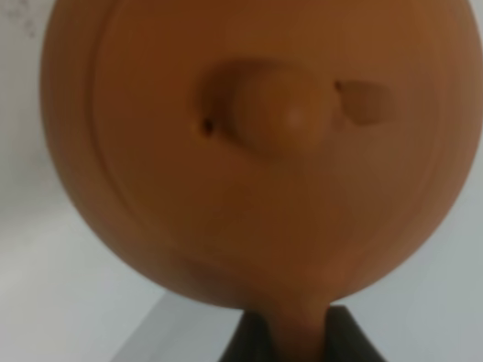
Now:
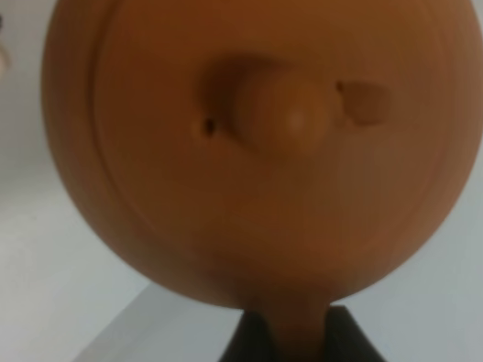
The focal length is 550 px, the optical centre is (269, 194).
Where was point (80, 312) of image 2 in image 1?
[96, 330]
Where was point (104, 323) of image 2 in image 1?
[123, 341]
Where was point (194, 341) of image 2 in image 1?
[213, 349]
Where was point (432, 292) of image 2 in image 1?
[443, 276]
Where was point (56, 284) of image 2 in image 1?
[66, 304]
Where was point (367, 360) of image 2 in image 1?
on the gripper
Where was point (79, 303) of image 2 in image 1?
[93, 322]
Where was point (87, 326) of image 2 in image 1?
[107, 344]
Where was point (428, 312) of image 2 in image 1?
[441, 296]
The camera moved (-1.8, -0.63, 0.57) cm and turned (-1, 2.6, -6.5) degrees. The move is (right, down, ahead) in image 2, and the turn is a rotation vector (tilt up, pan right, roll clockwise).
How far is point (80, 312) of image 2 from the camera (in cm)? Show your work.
Match in image 1: (96, 330)
Lens distortion: small
With the camera's turn undone = (96, 330) rotated by (1, -2.6, 6.5) degrees = (55, 300)
Parallax in x = 55 − 80 = -25 px
Pixels from centre = 55 − 269 = -214 px
Depth = (focal length × move right − pixels from centre × move ahead) / parallax = (550 × (-1.8) − (-214) × 0.57) / (-25) = (-990 − (-121.98)) / (-25) = -868.02 / (-25) = 34.7 cm
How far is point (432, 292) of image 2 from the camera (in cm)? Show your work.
Match in image 1: (443, 276)
Lens distortion: small
With the camera's turn undone = (443, 276) rotated by (1, -2.6, 6.5) degrees = (406, 283)
Parallax in x = 406 − 432 = -26 px
Pixels from centre = 406 − 269 = 137 px
Depth = (focal length × move right − pixels from centre × move ahead) / parallax = (550 × (-1.8) − 137 × 0.57) / (-26) = (-990 − 78.09) / (-26) = -1068.09 / (-26) = 41.1 cm
